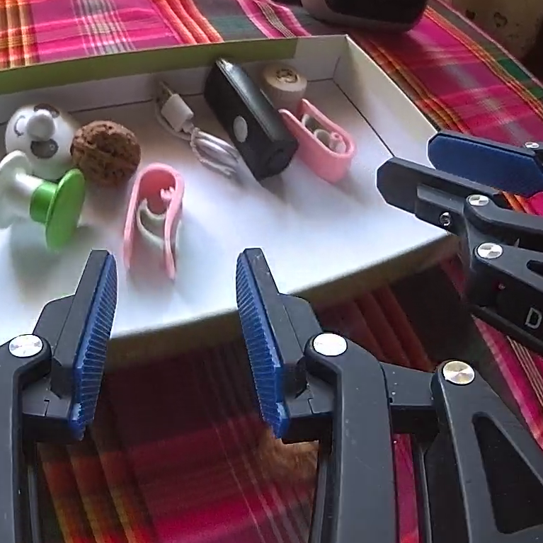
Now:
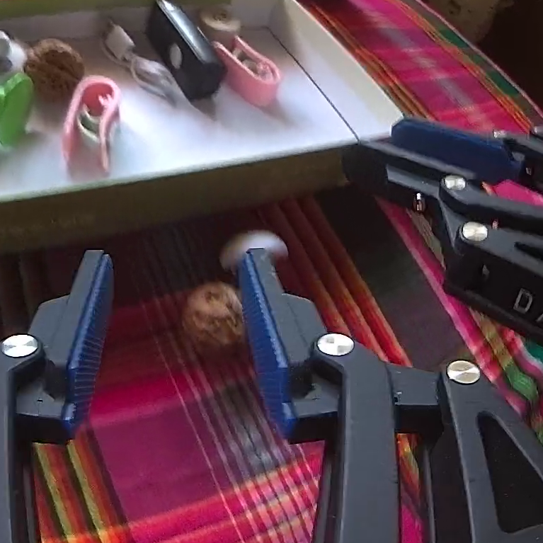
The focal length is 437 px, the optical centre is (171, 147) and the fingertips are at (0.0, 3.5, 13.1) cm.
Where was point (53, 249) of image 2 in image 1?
[116, 373]
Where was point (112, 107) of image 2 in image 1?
[175, 203]
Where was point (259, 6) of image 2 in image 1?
[324, 58]
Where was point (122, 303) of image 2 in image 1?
[194, 427]
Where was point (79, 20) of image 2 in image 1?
[130, 84]
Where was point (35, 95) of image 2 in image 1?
[87, 187]
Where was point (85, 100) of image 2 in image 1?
[144, 192]
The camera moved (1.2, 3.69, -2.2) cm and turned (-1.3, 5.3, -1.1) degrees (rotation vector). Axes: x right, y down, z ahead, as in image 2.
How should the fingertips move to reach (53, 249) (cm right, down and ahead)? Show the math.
Same point in image 1: (116, 373)
Lens distortion: too large to triangulate
Depth ~ 16.6 cm
Right of the camera ~ -4.7 cm
Down from the camera ~ 4.1 cm
From the fingertips = (right, down, depth) - fingertips = (-4.7, 4.1, 16.6) - (0.0, 3.5, 13.1) = (-4.7, 0.6, 3.5) cm
Between the fingers? no
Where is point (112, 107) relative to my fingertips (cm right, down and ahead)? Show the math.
Same point in image 1: (175, 203)
Lens distortion: small
With the camera's turn undone = (175, 203) rotated by (1.3, -5.3, 1.1) degrees = (134, 193)
Disparity in y = 193 - 107 = 86 px
Pixels from centre = 193 - 147 = 46 px
Depth = (focal length * move down - pixels from centre * move ahead) / disparity = (437 * 3.69 - 46 * (-2.2)) / 86 = (1612.53 - (-101.2)) / 86 = 1713.73 / 86 = 19.9 cm
Right of the camera = (x - centre x) * depth / focal length = (112 - 171) * 19.9 / 437 = -2.7 cm
Down from the camera = (y - centre y) * depth / focal length = (107 - 147) * 19.9 / 437 = -1.8 cm
From the fingertips = (right, down, depth) - fingertips = (-2.7, -1.8, 19.9) - (0.0, 3.5, 13.1) = (-2.7, -5.3, 6.8) cm
Between the fingers? no
